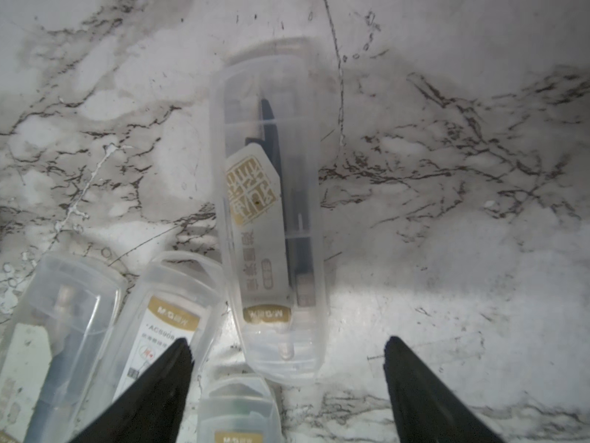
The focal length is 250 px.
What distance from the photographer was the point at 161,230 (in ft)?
0.413

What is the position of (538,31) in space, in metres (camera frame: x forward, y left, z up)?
(0.105, -0.102, 0.074)

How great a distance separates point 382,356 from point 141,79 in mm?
176

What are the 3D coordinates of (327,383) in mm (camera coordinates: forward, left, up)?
(139, -18, -83)

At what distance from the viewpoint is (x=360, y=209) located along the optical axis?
0.121 metres

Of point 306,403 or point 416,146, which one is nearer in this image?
point 416,146

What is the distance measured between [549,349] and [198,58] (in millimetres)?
217

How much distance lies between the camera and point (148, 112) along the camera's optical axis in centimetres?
11.5

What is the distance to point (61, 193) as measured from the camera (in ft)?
0.405

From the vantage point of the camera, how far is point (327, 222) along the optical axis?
0.403 feet

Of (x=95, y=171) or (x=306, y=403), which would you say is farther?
(x=306, y=403)

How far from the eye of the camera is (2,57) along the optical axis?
0.367 ft

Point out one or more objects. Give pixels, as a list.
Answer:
- clear case (272, 215)

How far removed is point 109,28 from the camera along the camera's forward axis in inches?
4.27

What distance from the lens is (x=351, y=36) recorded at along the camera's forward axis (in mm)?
107

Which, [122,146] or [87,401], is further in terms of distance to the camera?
[87,401]

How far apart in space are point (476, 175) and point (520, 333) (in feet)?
0.261

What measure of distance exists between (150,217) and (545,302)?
0.661 feet
